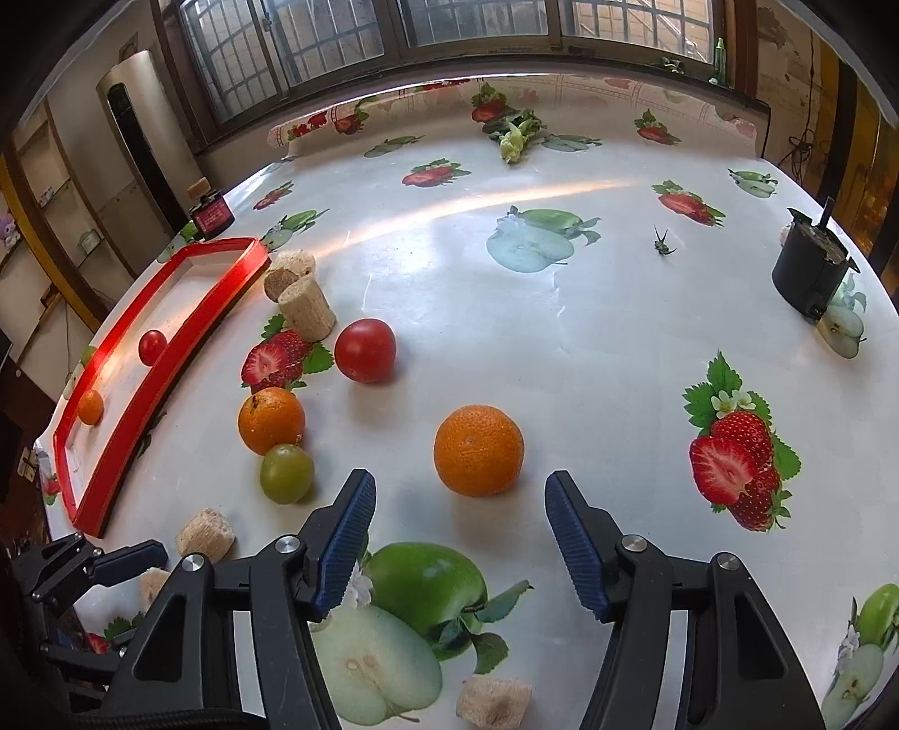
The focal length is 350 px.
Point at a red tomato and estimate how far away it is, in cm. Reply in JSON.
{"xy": [366, 346], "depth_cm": 16.0}
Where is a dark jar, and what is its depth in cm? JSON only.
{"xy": [210, 214], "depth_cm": 35.2}
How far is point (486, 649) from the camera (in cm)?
10.1
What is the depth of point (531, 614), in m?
0.106
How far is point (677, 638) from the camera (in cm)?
8.6
